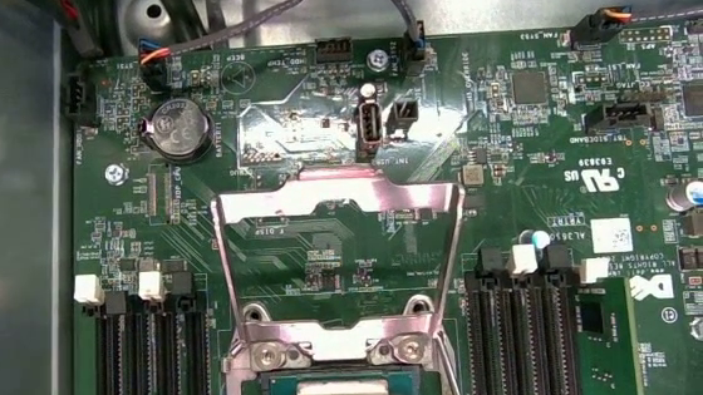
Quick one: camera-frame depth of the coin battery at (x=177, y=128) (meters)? 0.171 m.
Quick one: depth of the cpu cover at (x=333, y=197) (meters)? 0.121 m.
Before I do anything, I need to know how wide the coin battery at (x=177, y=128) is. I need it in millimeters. 21 mm.
